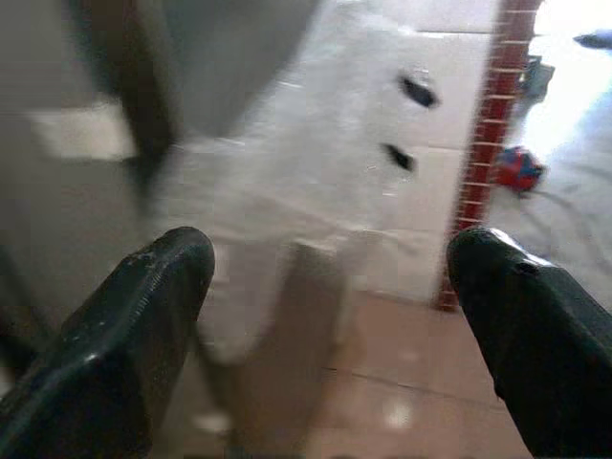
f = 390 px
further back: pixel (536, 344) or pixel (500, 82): Pixel (500, 82)
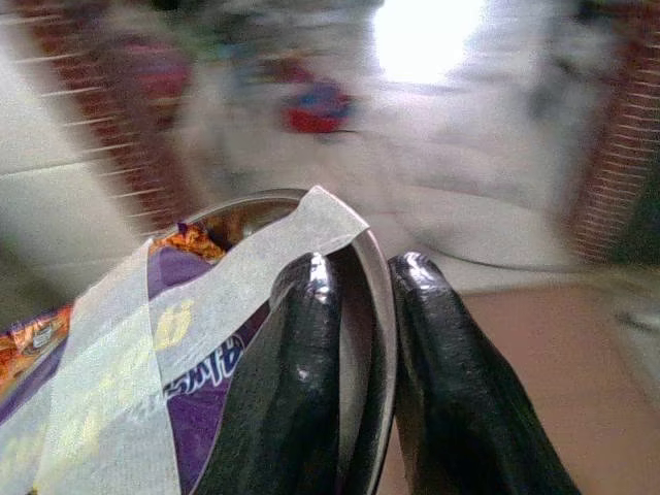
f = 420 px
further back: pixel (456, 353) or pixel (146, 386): Pixel (146, 386)
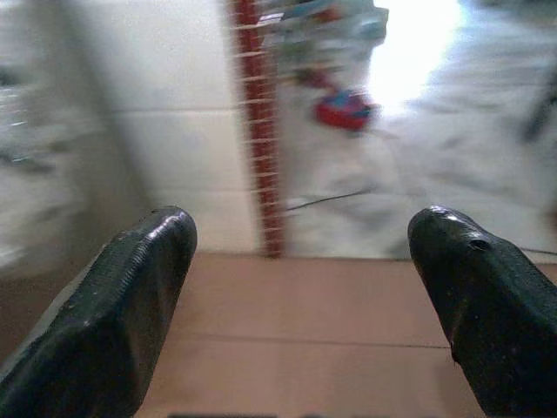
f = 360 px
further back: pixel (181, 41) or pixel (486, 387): Pixel (181, 41)
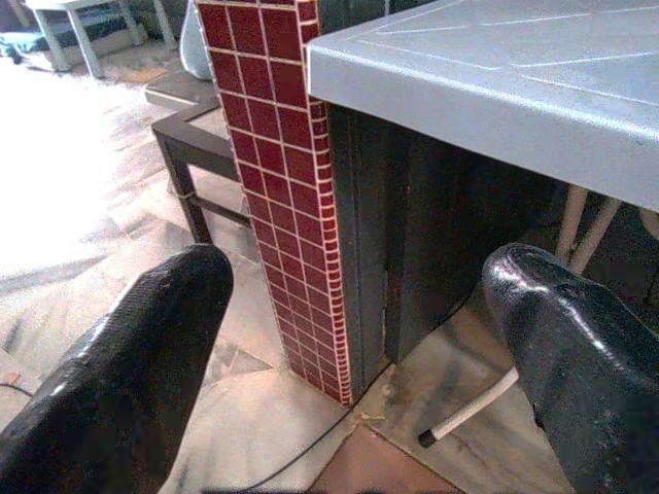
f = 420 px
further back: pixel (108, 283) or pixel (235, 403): Pixel (108, 283)
